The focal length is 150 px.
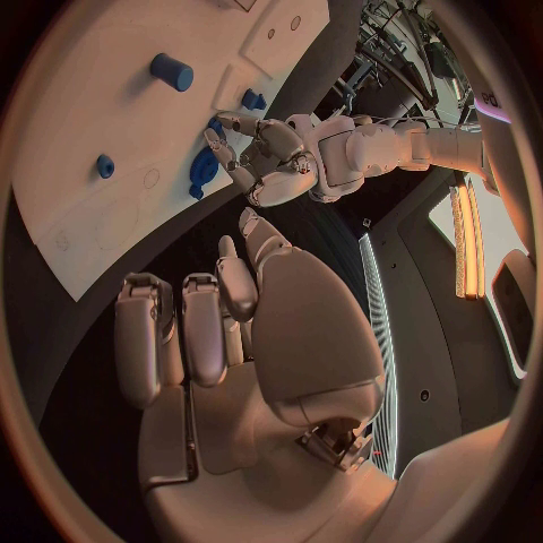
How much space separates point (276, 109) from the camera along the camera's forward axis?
0.915 feet

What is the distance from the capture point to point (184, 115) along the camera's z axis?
12.3 centimetres

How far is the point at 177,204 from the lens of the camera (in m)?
0.224

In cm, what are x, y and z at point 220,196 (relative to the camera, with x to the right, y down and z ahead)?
(-12.6, -16.0, 37.8)

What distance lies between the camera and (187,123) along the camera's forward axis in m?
0.134

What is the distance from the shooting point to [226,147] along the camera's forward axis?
0.564ft

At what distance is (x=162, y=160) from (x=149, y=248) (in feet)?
0.480

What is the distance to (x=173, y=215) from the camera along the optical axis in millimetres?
235

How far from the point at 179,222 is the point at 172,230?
0.019 metres

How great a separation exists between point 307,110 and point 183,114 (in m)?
0.521

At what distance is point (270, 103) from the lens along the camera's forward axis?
9.35 inches

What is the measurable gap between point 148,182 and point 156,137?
4.9cm

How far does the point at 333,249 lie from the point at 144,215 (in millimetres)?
1740

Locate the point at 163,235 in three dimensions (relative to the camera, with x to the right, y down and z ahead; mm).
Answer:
(-199, -54, 250)

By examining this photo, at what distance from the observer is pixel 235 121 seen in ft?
0.516

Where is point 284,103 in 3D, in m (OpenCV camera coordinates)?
(0.043, -0.330, 0.287)

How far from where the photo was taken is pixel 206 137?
0.166 m

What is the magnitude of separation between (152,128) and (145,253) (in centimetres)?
18.7
